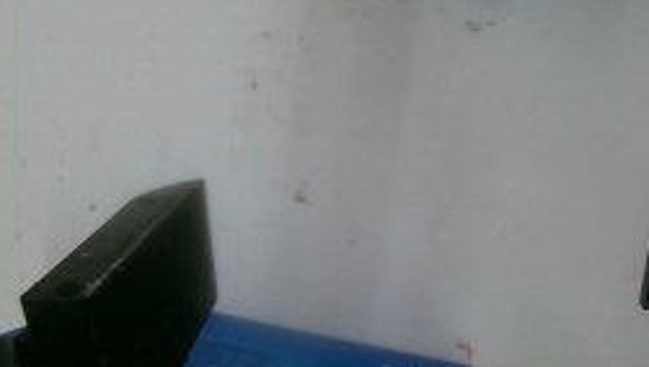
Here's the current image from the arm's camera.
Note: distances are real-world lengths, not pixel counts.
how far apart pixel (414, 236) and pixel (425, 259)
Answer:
The distance is about 1.5 centimetres.
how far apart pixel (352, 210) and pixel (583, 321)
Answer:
The distance is about 14.8 centimetres.
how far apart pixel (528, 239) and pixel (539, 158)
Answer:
The distance is about 4.6 centimetres.
